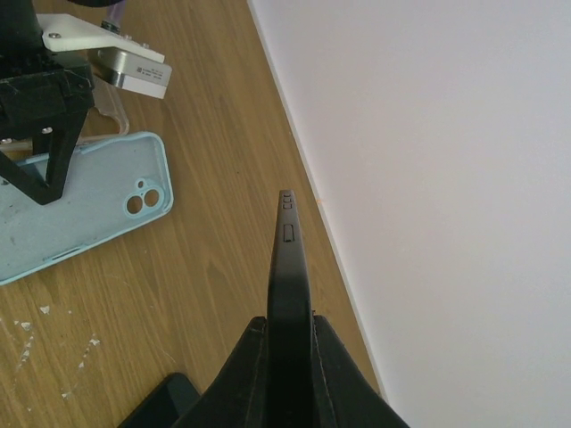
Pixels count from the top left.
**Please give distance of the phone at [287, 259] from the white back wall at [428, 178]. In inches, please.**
16.9 inches

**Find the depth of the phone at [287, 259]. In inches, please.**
3.5 inches

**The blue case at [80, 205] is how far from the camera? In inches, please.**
10.4 inches

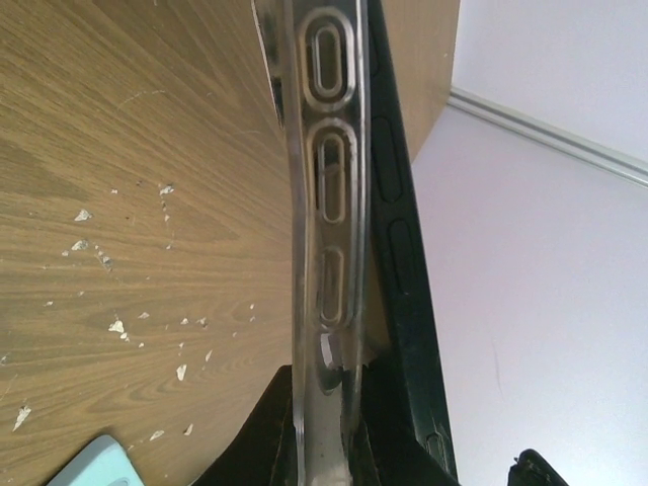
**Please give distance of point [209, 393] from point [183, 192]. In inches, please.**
10.3 inches

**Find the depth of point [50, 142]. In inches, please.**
5.6 inches

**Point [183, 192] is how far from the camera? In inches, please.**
8.6 inches

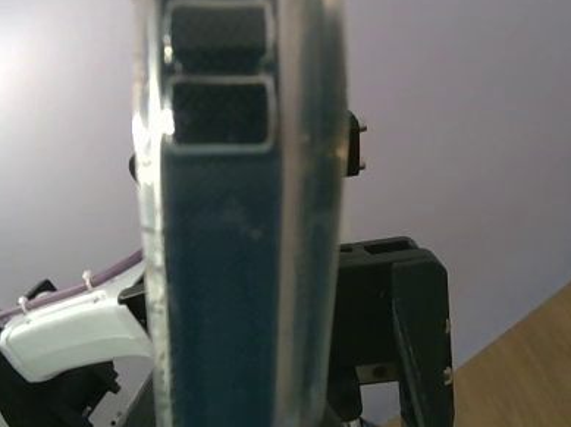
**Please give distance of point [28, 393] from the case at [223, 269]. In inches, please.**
19.3 inches

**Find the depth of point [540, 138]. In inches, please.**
29.7 inches

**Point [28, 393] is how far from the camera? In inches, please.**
18.6 inches

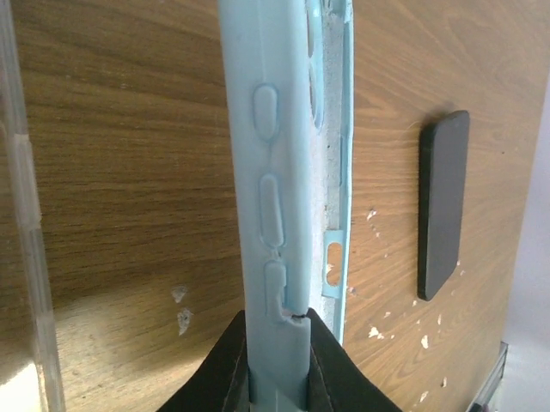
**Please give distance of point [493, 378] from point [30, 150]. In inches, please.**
31.2 inches

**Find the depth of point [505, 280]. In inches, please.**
22.0 inches

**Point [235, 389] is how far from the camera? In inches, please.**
2.4 inches

